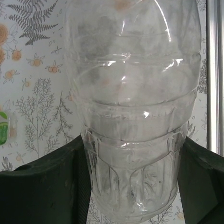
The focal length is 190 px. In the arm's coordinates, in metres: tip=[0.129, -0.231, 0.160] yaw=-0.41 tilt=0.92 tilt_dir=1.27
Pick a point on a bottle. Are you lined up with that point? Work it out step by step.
Bottle: pixel (132, 89)
Going straight down, the gripper lands at: (134, 132)
Error right in the image ≈ 0.010 m
Error up in the image ≈ 0.024 m
Image right, in the arm's axes = (cos(yaw), sin(yaw)) = (cos(-0.41), sin(-0.41)) = (0.917, -0.399)
Image up, in the arm's axes = (-sin(yaw), cos(yaw)) = (0.399, 0.917)
Move = error right · image right + error up · image up = 0.010 · (0.917, -0.399) + 0.024 · (0.399, 0.917) = (0.019, 0.018) m
Target = tip + move = (0.129, -0.231) + (0.019, 0.018) = (0.148, -0.213) m
Distance to move = √(0.019² + 0.018²) = 0.026 m
Lined up (within 0.02 m)? 0.026 ≥ 0.02, so no
